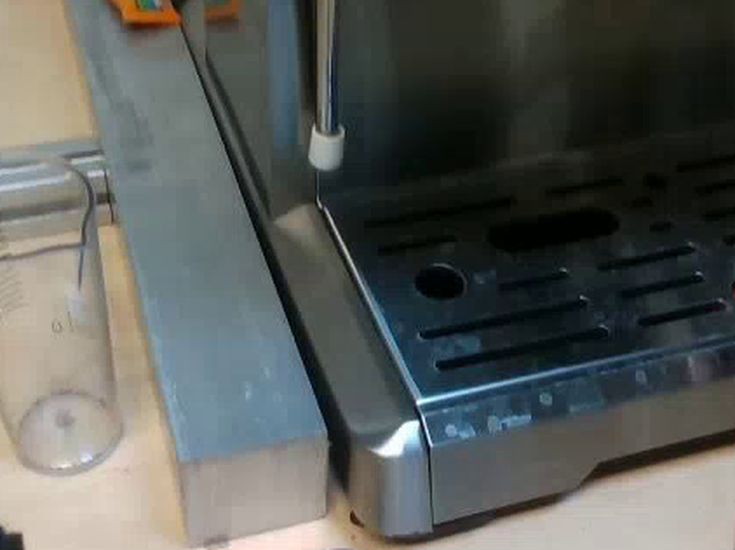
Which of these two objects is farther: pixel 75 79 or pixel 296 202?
pixel 75 79

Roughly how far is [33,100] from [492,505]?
0.34m

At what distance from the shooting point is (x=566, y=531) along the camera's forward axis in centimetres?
38.3

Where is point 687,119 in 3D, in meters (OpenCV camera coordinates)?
(0.138, -0.067, 0.467)

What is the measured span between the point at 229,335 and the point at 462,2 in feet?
0.48

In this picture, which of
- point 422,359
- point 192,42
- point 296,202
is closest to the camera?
point 422,359

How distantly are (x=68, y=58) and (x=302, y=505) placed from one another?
1.078 feet

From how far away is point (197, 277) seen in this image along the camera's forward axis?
0.40m

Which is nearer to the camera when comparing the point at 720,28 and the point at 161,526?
the point at 161,526

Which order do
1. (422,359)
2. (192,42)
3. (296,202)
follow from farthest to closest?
(192,42), (296,202), (422,359)

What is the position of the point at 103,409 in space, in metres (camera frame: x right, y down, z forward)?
(-0.096, 0.049, 0.381)

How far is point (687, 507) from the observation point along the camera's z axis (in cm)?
39.4

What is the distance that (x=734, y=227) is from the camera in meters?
0.43

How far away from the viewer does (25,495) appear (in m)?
0.38

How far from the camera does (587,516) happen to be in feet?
1.27

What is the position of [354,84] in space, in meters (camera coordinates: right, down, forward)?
(-0.005, -0.070, 0.397)

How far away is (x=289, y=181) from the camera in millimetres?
418

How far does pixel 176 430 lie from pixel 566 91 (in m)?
0.21

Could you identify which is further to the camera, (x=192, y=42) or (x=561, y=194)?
(x=192, y=42)

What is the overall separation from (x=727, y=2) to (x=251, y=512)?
0.892ft

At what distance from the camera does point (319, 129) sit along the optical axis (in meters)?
0.40

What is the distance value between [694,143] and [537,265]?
4.40 inches

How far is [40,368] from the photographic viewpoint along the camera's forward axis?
1.139 feet
